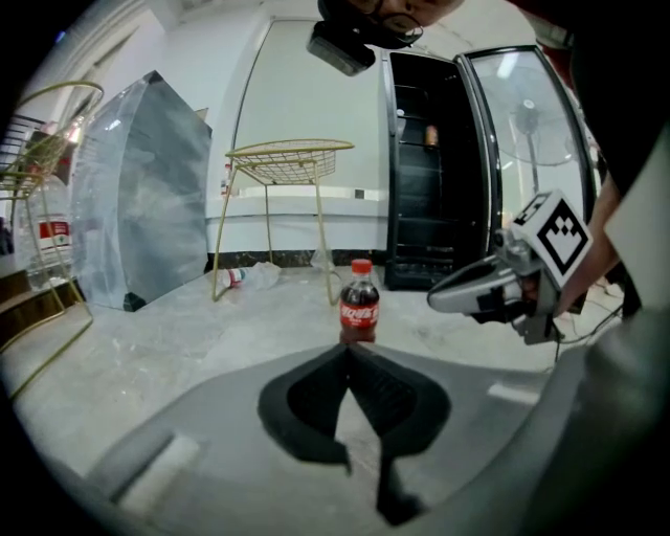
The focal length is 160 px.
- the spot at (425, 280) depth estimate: 0.516 m
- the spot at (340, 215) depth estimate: 0.862 m
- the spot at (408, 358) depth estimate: 0.070 m
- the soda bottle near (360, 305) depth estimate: 0.215 m
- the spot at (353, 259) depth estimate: 0.937 m
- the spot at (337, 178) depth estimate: 1.014 m
